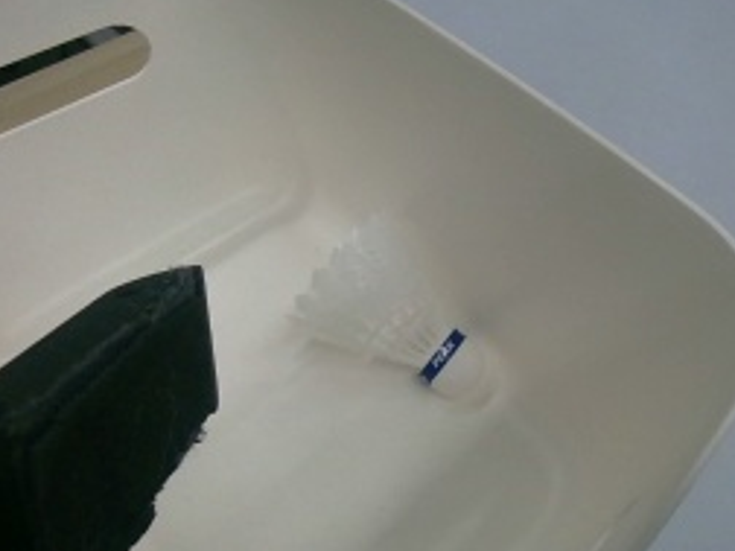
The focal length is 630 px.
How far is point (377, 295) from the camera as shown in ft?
0.879

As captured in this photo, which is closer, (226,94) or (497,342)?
(497,342)

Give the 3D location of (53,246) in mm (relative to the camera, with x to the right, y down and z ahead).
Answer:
(-136, -14, 301)

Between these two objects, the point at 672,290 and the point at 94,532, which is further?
the point at 672,290

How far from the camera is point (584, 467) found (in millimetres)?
248

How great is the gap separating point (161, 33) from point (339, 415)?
0.575ft

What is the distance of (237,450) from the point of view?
0.269 meters

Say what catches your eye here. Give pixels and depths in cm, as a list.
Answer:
- shuttlecock (380, 316): 27.5 cm
- bin (663, 211): 15.0 cm

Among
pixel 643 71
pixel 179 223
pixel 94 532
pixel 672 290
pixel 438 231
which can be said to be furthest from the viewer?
pixel 643 71

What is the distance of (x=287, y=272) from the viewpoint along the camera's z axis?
319mm

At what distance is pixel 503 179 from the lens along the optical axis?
0.202 metres

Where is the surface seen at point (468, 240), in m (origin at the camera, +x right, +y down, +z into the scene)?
(0.040, -0.014, 0.243)

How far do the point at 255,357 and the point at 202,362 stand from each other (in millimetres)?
211

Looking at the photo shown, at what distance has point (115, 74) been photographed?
46.1 cm

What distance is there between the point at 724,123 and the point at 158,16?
12.72 inches

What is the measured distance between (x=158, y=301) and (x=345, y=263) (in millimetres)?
177

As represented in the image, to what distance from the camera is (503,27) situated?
1.441 ft

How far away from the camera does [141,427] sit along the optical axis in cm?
7.4
